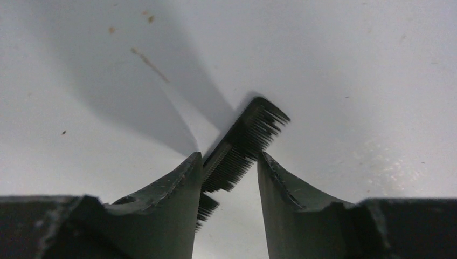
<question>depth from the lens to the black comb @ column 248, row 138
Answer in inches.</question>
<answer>Close to 5.7 inches.</answer>
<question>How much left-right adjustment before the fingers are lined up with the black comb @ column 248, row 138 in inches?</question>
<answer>Close to 0.5 inches right.</answer>
